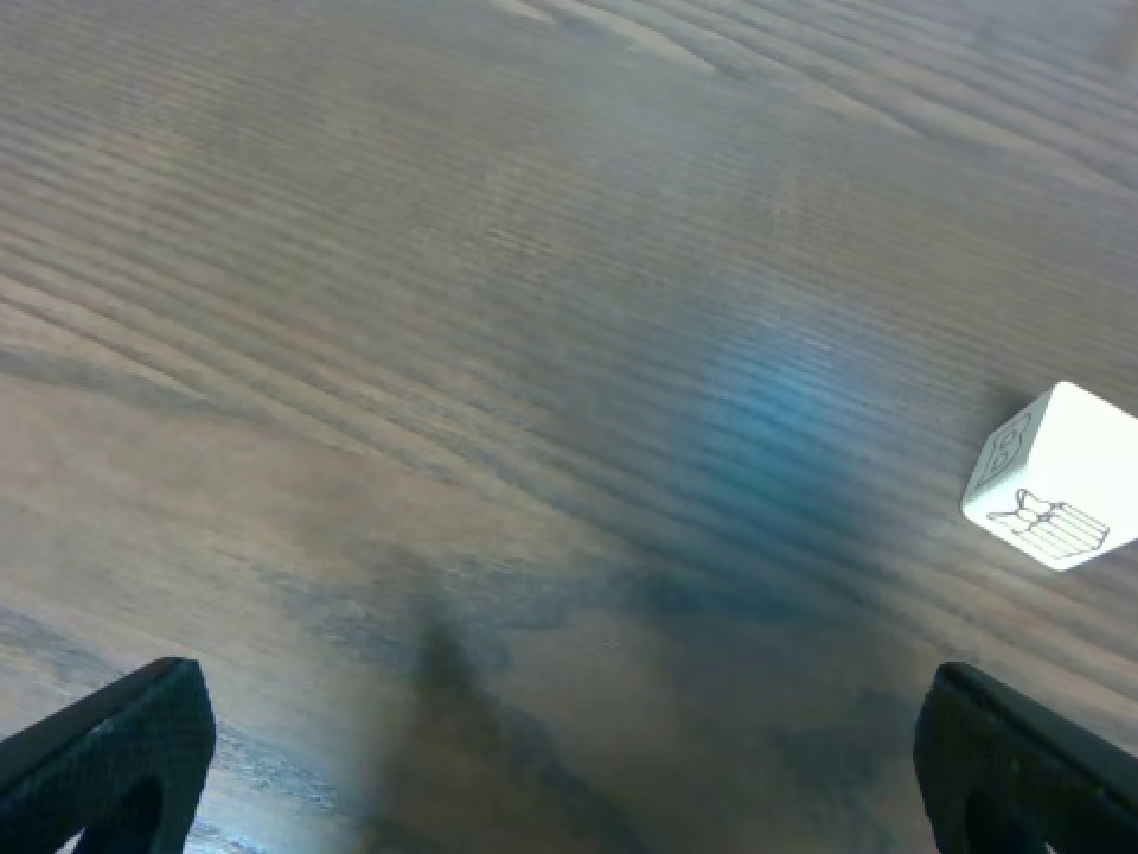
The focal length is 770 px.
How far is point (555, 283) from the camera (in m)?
0.226
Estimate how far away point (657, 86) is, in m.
0.268
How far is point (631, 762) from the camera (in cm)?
16.8
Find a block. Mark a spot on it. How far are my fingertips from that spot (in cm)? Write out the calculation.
Where the fingertips would meet: pixel (550, 700), depth ≈ 9.5 cm
Block: pixel (1070, 470), depth ≈ 17.8 cm
Forward = object depth - fingertip depth = 17.8 - 9.5 = 8.3 cm
Right of the fingertips ≈ 12.0 cm
Down from the fingertips ≈ -2.4 cm
Straight-line distance = sqrt(forward^2 + right^2 + down^2) = sqrt(8.3^2 + 12.0^2 + (-2.4)^2) = 14.8 cm
